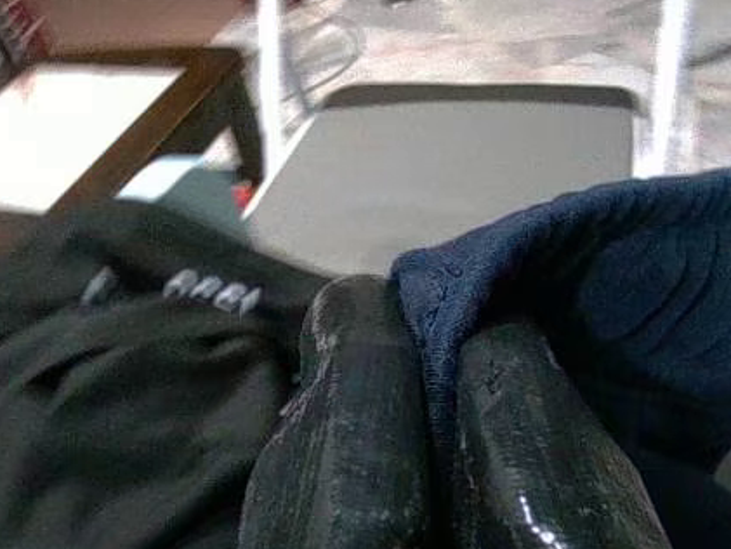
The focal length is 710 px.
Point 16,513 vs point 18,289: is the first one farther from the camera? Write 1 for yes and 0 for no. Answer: 0
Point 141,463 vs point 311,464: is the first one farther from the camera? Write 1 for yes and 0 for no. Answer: 1
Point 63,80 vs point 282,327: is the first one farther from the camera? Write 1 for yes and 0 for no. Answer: 1
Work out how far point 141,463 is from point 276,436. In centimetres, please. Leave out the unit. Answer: 15.5
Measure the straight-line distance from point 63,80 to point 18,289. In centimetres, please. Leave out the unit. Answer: 77.7
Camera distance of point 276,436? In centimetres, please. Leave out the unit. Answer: 7.2
